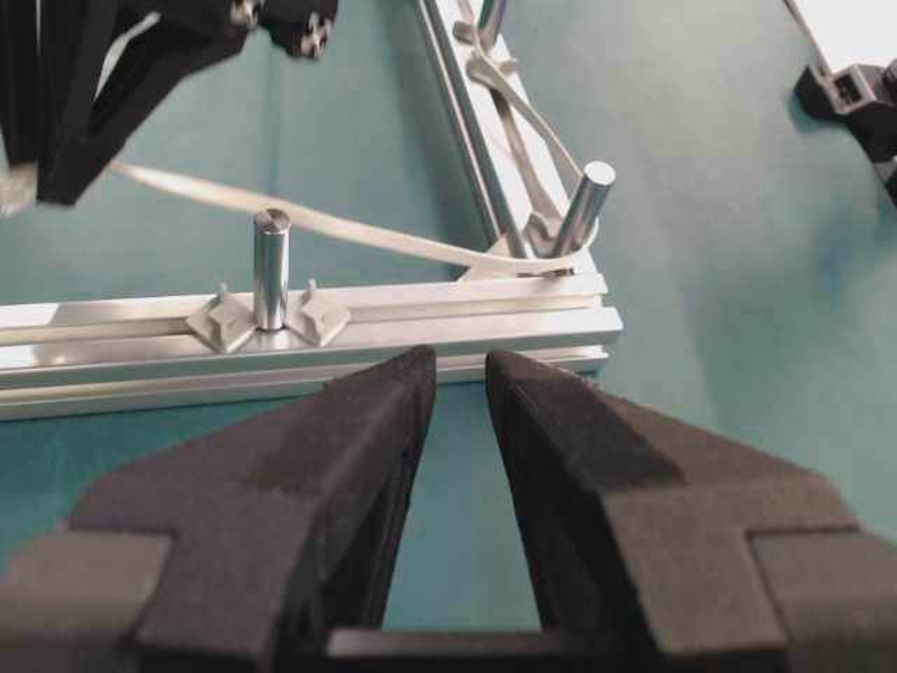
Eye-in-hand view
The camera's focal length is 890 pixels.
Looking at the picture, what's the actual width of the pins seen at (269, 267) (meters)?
0.012 meters
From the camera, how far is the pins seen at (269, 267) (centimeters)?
30.4 centimeters
